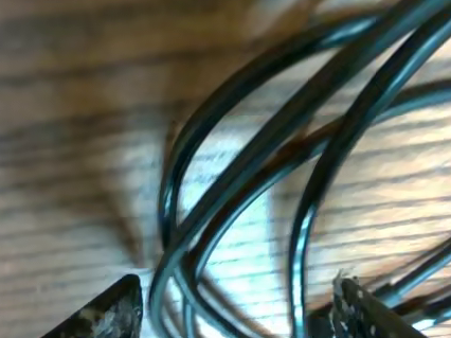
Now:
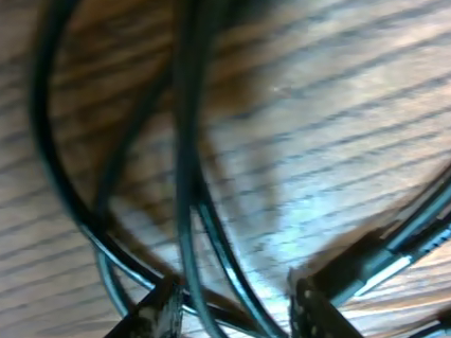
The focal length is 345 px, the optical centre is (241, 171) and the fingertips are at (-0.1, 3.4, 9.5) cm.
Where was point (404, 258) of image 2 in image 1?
[425, 320]
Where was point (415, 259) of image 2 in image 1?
[437, 322]
